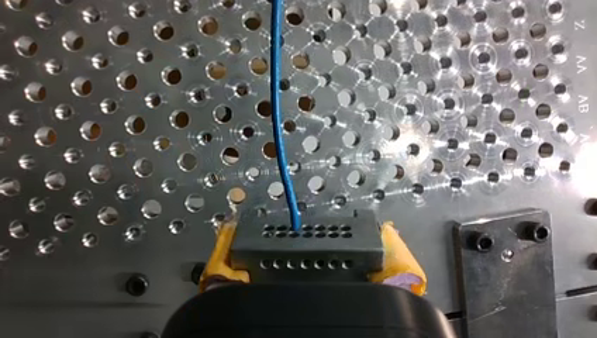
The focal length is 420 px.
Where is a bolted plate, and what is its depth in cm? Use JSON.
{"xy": [501, 271], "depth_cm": 21.9}
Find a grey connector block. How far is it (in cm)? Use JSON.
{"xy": [307, 248], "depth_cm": 11.8}
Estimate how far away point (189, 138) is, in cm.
20.0
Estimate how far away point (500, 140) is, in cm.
21.7
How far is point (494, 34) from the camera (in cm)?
21.0
